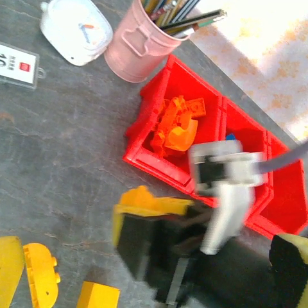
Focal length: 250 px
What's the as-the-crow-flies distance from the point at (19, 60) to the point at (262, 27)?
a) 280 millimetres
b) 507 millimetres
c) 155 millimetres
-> b
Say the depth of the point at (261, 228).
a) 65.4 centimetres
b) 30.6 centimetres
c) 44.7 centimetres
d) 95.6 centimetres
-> c
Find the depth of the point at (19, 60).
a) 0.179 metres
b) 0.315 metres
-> b
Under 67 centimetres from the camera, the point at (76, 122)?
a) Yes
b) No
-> a
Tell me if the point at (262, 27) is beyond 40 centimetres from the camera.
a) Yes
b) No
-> a
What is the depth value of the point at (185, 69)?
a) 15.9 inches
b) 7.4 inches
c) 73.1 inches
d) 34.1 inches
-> a
